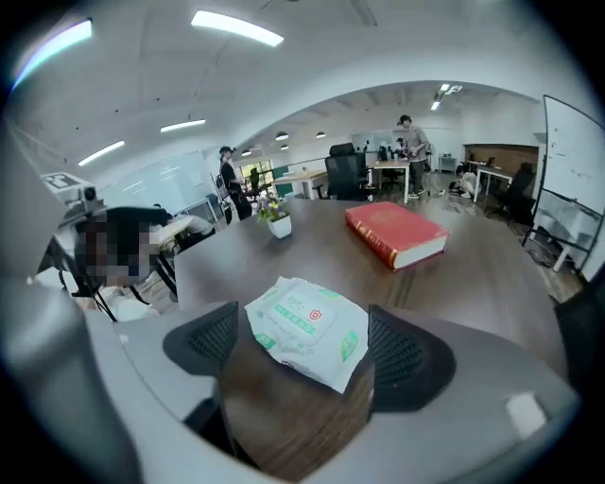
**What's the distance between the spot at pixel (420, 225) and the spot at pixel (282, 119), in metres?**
Approx. 4.1m.

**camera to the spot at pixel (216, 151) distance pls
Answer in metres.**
Approx. 4.5m.

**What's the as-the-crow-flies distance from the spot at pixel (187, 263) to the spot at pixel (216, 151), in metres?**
Approx. 5.9m.

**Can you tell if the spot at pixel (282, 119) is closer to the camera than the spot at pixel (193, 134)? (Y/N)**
Y.

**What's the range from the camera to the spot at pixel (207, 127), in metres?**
Approx. 3.9m.

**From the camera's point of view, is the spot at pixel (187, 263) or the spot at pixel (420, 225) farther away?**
The spot at pixel (187, 263).

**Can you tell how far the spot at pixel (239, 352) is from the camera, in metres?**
Approx. 0.2m.

